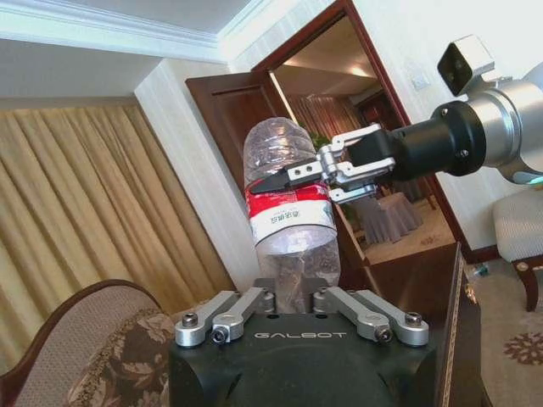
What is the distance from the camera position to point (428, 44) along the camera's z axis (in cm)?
206.7

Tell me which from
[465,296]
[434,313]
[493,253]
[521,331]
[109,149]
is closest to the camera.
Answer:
[434,313]

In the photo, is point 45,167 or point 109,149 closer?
point 45,167

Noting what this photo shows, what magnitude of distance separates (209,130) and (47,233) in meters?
1.237

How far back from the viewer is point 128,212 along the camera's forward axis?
262.0 centimetres

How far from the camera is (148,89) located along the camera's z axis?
8.043 feet

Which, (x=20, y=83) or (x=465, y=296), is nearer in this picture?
(x=465, y=296)

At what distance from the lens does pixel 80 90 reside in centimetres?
222.1

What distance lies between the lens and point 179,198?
9.896ft

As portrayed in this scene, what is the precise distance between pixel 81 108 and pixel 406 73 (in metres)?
2.436

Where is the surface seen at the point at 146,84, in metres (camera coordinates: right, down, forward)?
(-0.932, -0.914, 2.445)

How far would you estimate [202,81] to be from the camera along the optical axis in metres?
2.276

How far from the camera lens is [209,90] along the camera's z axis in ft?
7.533

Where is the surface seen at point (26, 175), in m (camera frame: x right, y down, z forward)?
(-1.600, -0.217, 2.151)

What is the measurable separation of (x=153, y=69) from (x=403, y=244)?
271.4 cm

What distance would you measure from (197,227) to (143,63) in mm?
1426

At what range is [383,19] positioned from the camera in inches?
84.94

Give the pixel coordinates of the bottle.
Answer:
[291,212]
